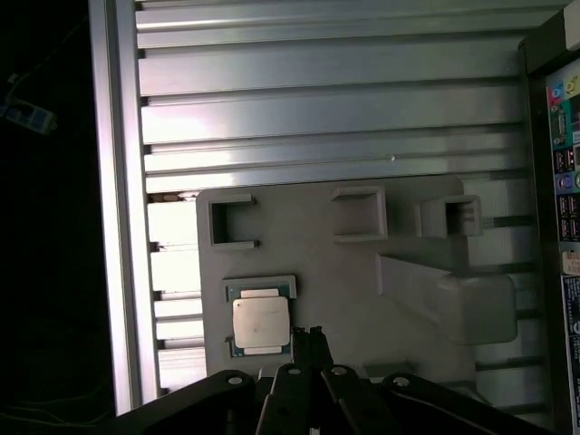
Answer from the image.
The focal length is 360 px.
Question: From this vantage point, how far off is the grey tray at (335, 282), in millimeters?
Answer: 288 millimeters.

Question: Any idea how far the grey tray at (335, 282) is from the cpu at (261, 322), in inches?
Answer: 2.6 inches.

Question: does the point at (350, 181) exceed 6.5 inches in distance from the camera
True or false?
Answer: True.

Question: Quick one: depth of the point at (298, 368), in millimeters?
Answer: 119 millimeters.

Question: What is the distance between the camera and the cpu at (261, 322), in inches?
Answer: 10.7 inches.

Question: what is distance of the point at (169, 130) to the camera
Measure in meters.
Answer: 0.292 meters.

